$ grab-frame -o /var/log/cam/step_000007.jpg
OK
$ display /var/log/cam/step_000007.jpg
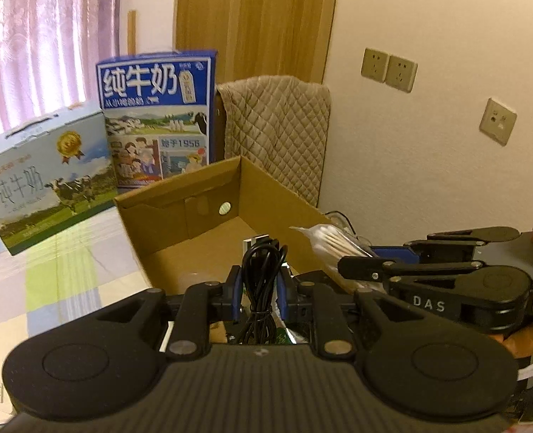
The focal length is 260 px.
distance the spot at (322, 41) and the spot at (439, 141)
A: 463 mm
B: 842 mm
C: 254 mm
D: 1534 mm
A: 463 mm
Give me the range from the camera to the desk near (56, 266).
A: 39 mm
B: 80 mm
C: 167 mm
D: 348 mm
D: 348 mm
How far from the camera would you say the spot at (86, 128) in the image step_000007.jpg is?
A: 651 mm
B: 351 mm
B: 351 mm
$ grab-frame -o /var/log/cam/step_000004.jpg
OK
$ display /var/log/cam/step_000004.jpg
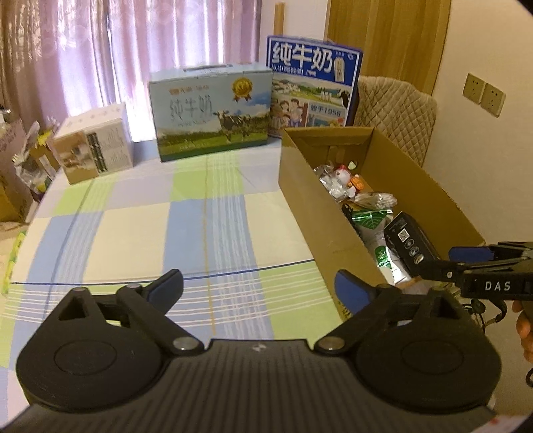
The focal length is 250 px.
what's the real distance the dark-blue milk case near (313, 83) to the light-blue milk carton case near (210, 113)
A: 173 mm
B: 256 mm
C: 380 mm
B: 256 mm
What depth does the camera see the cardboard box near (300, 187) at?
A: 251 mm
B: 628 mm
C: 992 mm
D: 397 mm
D: 397 mm
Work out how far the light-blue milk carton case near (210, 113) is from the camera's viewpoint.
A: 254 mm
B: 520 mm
B: 520 mm
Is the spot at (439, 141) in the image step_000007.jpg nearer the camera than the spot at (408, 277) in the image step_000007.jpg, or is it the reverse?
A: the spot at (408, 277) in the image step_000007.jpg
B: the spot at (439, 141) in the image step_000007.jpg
A: the spot at (408, 277) in the image step_000007.jpg
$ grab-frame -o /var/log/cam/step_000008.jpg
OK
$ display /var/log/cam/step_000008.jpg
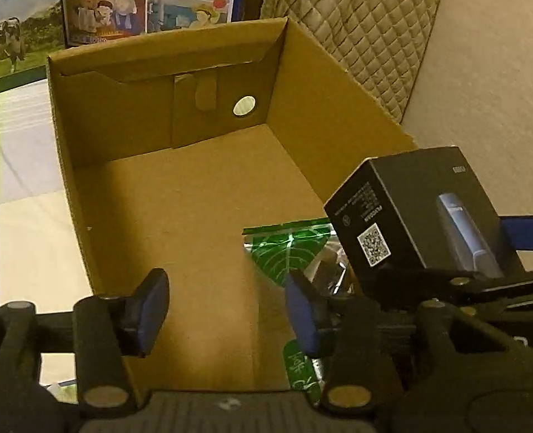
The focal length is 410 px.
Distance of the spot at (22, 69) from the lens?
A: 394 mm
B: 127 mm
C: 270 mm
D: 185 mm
A: 394 mm
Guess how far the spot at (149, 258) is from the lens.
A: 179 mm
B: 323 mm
B: 323 mm
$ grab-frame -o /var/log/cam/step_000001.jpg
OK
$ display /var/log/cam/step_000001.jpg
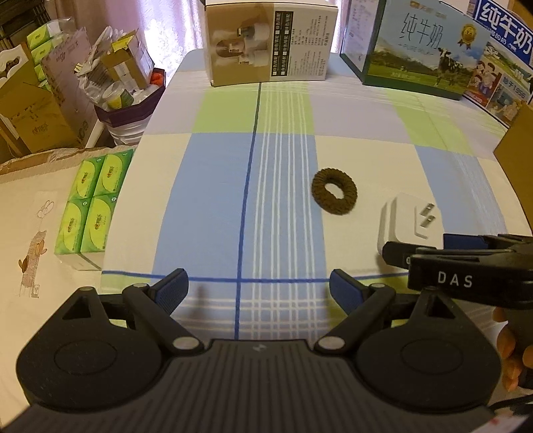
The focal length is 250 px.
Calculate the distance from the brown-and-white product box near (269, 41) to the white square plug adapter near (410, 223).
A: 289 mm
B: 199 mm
A: 289 mm
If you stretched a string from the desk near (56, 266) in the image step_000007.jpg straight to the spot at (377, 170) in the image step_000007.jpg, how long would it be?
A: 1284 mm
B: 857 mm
B: 857 mm
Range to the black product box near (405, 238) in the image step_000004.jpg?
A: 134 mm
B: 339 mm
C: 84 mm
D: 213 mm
B: 339 mm
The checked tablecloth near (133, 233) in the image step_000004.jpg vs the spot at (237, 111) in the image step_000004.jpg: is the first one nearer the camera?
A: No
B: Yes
B: Yes
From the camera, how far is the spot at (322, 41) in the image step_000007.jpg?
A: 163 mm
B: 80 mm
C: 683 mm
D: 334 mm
C: 683 mm
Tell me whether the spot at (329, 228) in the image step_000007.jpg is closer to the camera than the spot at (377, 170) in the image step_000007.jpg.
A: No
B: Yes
B: Yes
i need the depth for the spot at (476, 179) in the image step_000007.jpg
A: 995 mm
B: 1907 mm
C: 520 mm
C: 520 mm
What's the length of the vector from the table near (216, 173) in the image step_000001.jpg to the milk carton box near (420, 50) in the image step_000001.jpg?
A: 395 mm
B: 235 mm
A: 395 mm
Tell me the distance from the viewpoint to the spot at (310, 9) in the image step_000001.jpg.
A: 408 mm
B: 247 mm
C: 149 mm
B: 247 mm
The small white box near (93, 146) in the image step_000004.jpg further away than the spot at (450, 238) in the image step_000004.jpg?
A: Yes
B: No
A: Yes
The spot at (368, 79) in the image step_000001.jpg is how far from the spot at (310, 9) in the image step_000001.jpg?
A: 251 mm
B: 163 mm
B: 163 mm
